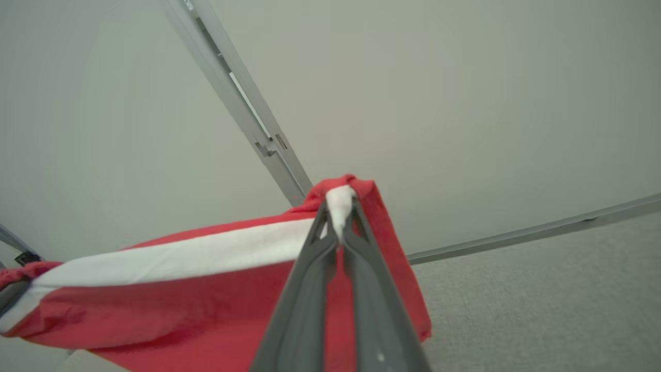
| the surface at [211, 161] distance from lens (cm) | 57 |
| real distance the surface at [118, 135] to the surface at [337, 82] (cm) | 50 |
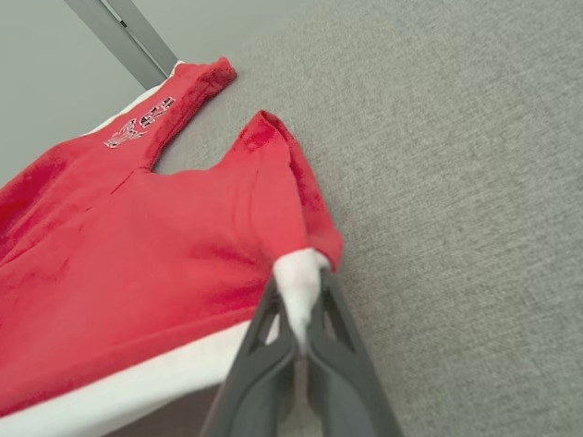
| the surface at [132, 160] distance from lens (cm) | 30 |
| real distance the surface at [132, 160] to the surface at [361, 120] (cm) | 16 |
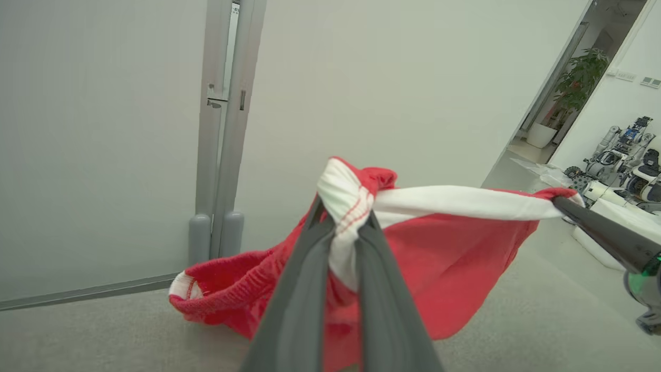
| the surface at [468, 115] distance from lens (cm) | 73 |
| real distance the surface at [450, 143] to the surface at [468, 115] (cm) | 9 |
